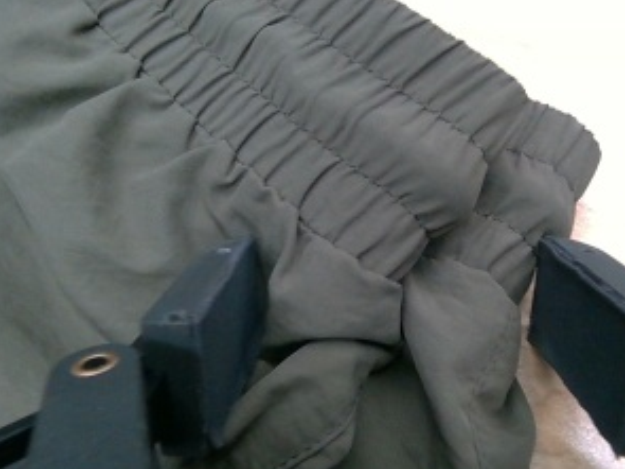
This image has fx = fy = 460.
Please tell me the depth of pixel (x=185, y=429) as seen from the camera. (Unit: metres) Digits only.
0.066
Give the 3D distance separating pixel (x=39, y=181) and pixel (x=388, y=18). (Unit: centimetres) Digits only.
8.3
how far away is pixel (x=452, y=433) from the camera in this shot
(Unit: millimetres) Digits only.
72
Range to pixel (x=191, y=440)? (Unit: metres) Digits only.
0.066
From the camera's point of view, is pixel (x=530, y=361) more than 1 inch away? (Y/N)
Y
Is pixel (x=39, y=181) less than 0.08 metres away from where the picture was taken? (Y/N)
N
